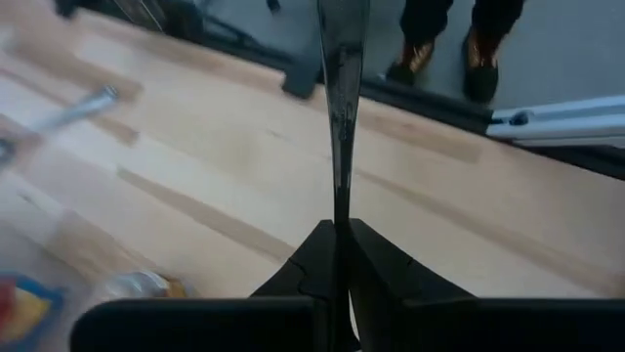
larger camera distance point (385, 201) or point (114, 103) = point (114, 103)
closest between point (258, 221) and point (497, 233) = point (497, 233)
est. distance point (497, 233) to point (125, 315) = 22.1 centimeters
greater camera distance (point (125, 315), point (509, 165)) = point (509, 165)
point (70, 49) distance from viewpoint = 34.0 centimeters
